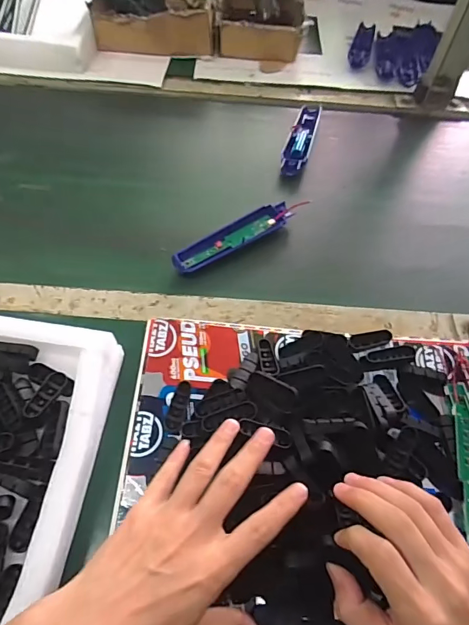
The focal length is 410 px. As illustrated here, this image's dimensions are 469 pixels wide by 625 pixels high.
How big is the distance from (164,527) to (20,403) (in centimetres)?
17.3

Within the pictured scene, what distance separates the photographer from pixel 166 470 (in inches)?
12.64

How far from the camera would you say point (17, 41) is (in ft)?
2.224

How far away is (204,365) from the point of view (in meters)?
0.413

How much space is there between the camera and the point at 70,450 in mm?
331

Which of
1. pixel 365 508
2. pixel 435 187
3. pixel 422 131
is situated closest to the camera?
pixel 365 508

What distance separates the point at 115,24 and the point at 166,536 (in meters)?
0.795

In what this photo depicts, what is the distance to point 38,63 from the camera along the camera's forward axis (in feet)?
2.274

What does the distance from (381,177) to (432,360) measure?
38.7cm

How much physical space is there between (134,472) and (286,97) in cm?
65.3

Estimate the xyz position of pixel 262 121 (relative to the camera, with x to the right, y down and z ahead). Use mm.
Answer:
(49, -336, 724)

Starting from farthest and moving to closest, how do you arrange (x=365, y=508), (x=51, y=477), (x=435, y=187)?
(x=435, y=187) > (x=51, y=477) > (x=365, y=508)

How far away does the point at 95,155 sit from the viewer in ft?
2.133

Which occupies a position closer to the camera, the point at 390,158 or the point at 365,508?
the point at 365,508

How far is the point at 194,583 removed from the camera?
0.251 m

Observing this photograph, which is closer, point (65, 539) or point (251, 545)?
point (251, 545)

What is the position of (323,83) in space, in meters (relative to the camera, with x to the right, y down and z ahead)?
(0.158, -0.408, 0.734)

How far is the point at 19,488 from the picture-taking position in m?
0.322

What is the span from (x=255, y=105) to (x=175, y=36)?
178 mm

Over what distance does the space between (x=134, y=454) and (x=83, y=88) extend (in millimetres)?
619

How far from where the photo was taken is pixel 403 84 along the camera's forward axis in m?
0.731

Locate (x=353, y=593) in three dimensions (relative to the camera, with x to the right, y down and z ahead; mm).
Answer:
(81, 190, 279)

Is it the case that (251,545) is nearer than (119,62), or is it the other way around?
(251,545)
